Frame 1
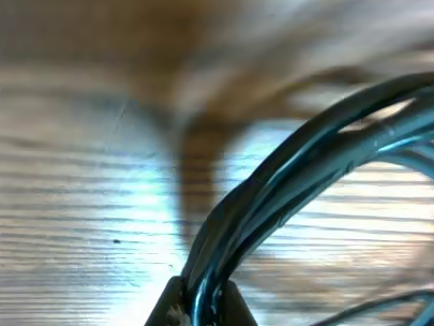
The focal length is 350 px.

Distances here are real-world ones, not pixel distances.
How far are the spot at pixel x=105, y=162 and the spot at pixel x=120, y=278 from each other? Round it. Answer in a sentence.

The Euclidean distance from the spot at pixel x=105, y=162 to the spot at pixel x=120, y=278 measures 5 cm.

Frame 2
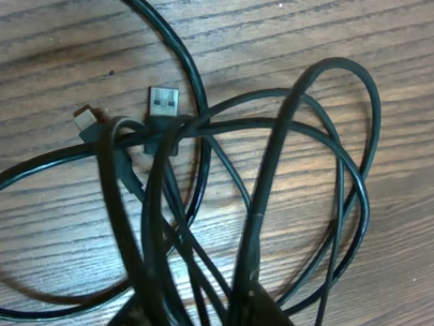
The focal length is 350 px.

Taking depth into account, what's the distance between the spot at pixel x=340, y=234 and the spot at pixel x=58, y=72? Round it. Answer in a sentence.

The straight-line distance between the spot at pixel x=340, y=234 and the spot at pixel x=58, y=72 is 17 cm.

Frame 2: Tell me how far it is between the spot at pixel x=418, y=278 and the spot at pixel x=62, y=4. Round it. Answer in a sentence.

Measured in 3D, the distance from the spot at pixel x=418, y=278 to the spot at pixel x=62, y=4 is 28 cm.

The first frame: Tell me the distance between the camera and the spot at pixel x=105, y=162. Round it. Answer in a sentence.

The spot at pixel x=105, y=162 is at a depth of 9 cm.

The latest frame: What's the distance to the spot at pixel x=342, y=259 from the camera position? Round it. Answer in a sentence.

The spot at pixel x=342, y=259 lies at roughly 22 cm from the camera.

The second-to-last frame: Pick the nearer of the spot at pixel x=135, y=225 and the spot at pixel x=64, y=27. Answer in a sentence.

Between the spot at pixel x=135, y=225 and the spot at pixel x=64, y=27, the lens is nearest to the spot at pixel x=64, y=27.

